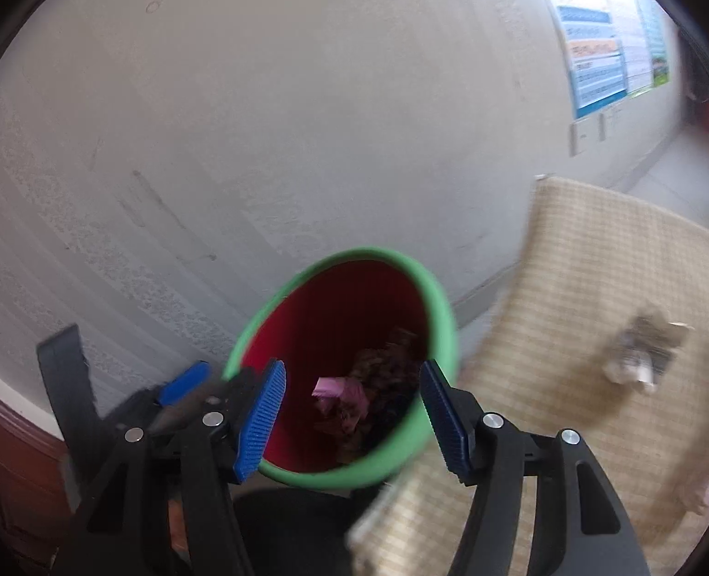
Prompt: In this picture, how far from the camera is the spot at pixel x=576, y=196?
(A) 24.3 cm (B) 46.2 cm
Response: A

Prompt: For my depth test, please say which of the spot at pixel x=535, y=209 and the spot at pixel x=254, y=174 is the farther object.
(A) the spot at pixel x=254, y=174 (B) the spot at pixel x=535, y=209
Response: A

Prompt: The spot at pixel x=241, y=186 is less than 20 cm from camera, true?
(A) Yes (B) No
Response: B

Prompt: So how far away from us is the spot at pixel x=304, y=156 in this picture?
(A) 16.9 cm (B) 34.3 cm
Response: B

